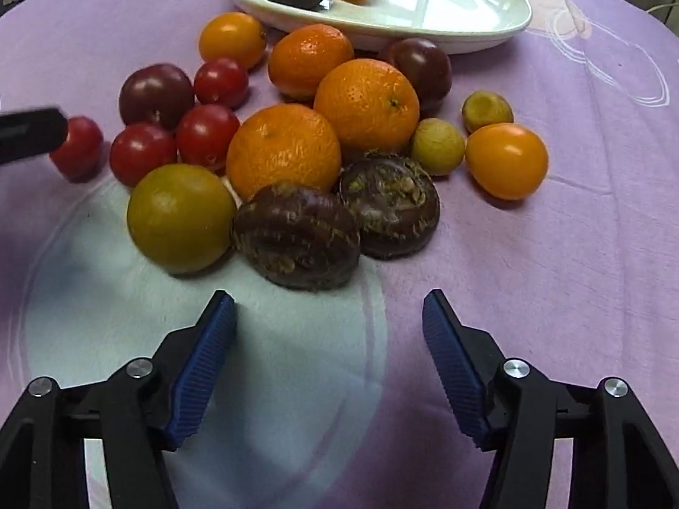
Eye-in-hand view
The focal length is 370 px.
- Reading the scene left to right like a line of text, which comes first, the brown fruit seen at x=297, y=234 or the red cherry tomato seen at x=143, y=149? Return JSON.
- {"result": "the red cherry tomato"}
- Knock the red cherry tomato seen at x=143, y=149 into the brown fruit seen at x=297, y=234: which way does the brown fruit seen at x=297, y=234 go on camera, right or left? Return JSON.
- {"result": "right"}
